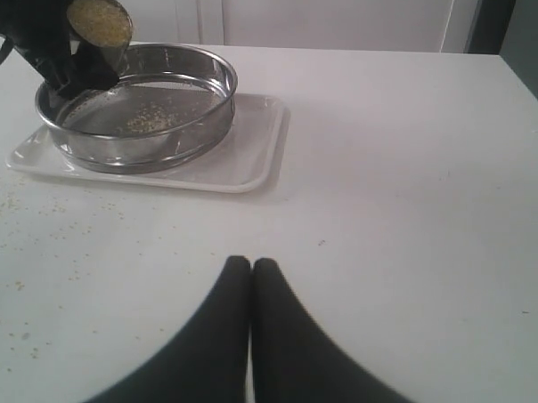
Tell me the sideways distance I'd have to cover to line up with the tray at [236, 166].
Answer: 12 millimetres to the left
Where along the depth axis is the tray at [236, 166], counting from the camera?
1) 1680 millimetres
2) 872 millimetres
3) 452 millimetres
4) 235 millimetres
Answer: 3) 452 millimetres
